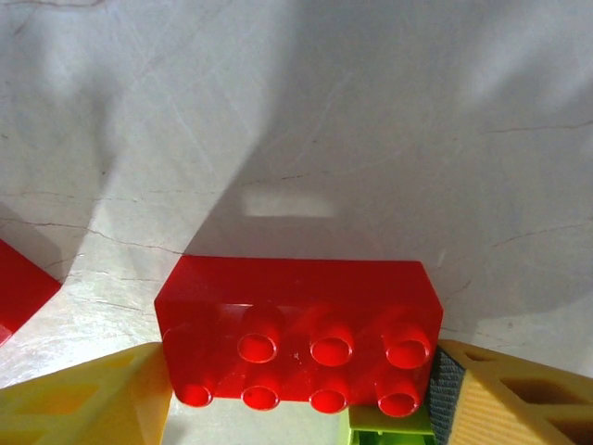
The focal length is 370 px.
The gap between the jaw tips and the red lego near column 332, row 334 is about 2 cm.
